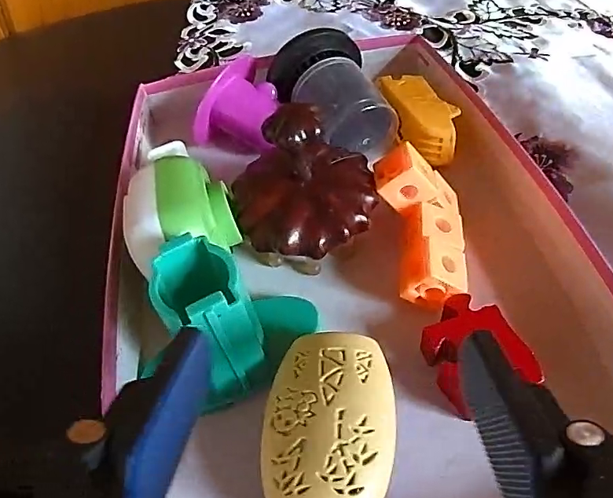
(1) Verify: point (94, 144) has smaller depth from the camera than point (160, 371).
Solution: Nope
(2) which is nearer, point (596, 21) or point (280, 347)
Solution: point (280, 347)
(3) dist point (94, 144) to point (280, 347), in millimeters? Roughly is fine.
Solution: 205
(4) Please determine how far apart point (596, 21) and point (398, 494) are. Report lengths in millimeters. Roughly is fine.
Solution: 472
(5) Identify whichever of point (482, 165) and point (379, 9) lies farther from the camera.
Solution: point (379, 9)
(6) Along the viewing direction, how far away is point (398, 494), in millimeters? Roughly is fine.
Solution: 148
